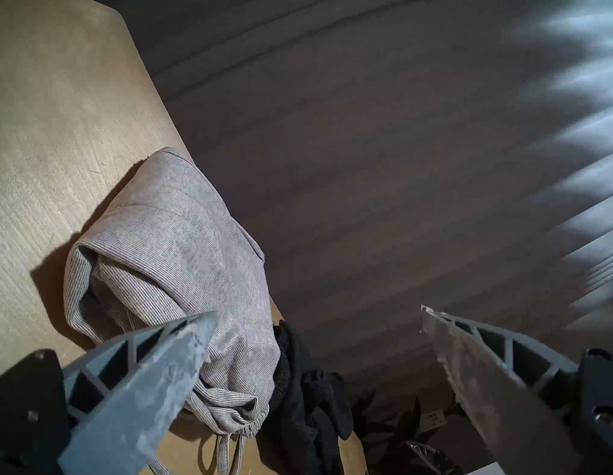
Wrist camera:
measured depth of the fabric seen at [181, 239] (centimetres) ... 21.2
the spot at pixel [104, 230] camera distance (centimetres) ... 17.0
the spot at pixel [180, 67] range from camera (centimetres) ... 84.2
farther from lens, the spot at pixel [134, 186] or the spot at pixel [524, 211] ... spot at pixel [524, 211]
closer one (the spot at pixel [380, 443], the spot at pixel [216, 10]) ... spot at pixel [216, 10]
